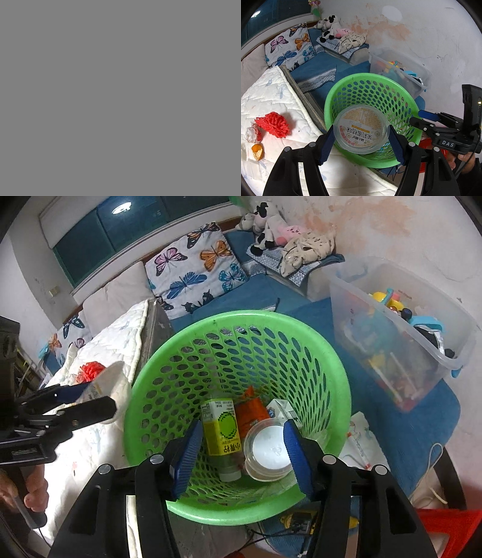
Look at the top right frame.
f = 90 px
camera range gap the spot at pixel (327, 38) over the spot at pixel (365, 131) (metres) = 0.736
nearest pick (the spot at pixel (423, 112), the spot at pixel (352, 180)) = spot at pixel (352, 180)
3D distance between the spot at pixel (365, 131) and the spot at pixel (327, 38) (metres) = 1.143
